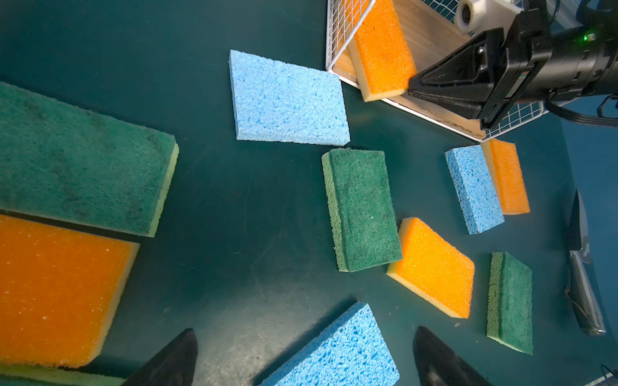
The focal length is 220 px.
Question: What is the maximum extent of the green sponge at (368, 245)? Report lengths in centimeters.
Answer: 10.9

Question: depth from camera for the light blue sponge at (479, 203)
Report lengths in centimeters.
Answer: 31.0

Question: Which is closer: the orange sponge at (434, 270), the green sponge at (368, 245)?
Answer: green sponge

